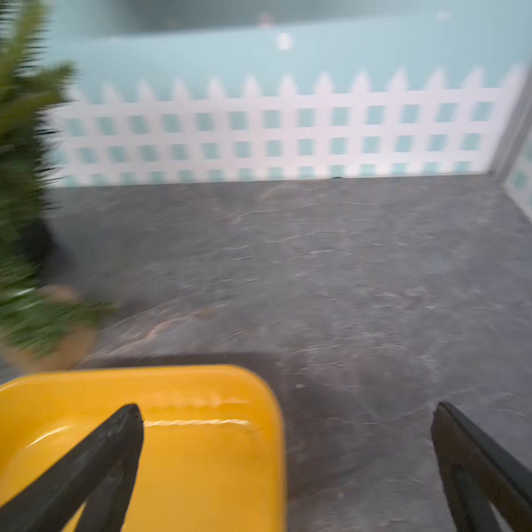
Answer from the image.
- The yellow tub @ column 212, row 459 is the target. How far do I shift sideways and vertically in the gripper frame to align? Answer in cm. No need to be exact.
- 7 cm to the left, 16 cm down
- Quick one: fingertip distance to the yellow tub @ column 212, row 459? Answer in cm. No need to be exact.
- 20 cm
